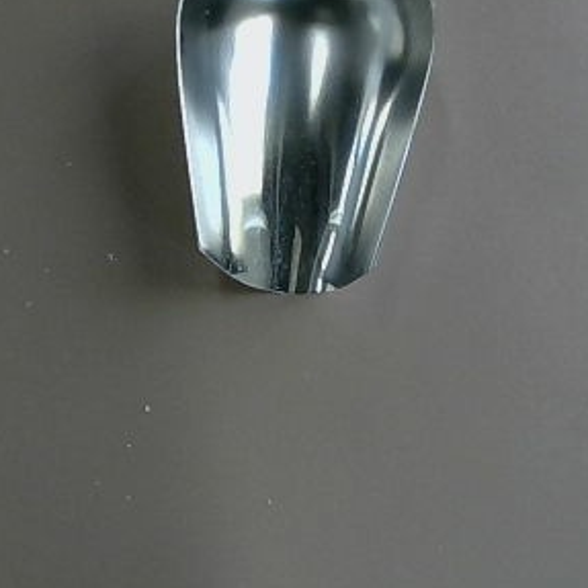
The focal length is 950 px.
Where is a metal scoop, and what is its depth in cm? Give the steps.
Location: (306, 9)
Endpoints: (179, 25), (431, 25)
Size in the image = 431 - 179 = 252 px
Actual size: about 9.5 cm
Depth = focal length * actual size / size in the image = 950 * 9.5 / 252 = 35.8 cm
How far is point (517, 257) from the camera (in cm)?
38.4
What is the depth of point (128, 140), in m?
0.39
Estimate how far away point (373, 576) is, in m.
0.37
